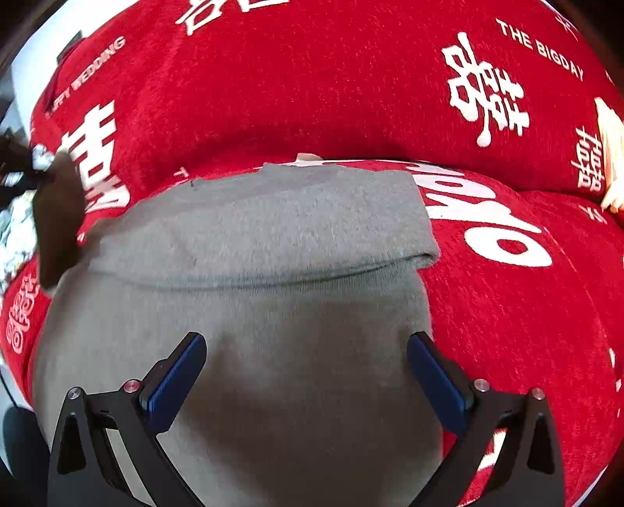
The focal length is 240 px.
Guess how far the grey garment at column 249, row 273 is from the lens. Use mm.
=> The grey garment at column 249, row 273 sits about 174 mm away.
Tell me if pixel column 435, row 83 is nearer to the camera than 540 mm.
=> yes
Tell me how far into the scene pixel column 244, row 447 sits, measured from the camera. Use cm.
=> The depth is 9 cm.
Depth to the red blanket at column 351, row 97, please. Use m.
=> Estimated at 0.27 m.
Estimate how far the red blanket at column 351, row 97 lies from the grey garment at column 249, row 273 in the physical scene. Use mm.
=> I'd say 275 mm.
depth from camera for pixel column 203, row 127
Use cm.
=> Its depth is about 31 cm.
